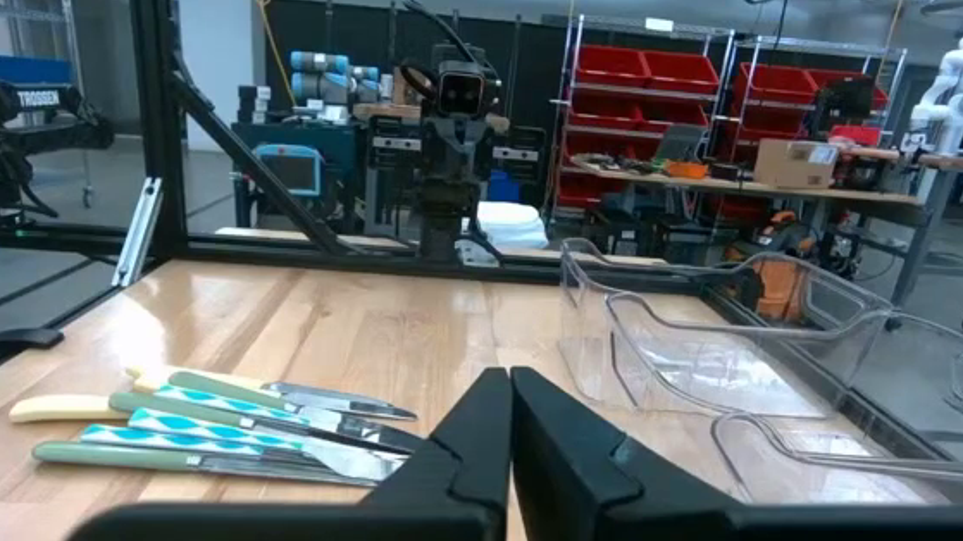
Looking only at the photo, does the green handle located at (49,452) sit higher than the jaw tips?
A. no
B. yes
A.

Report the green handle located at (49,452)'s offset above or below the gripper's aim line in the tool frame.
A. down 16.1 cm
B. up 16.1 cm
A.

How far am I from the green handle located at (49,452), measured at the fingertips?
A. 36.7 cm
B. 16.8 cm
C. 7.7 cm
A.

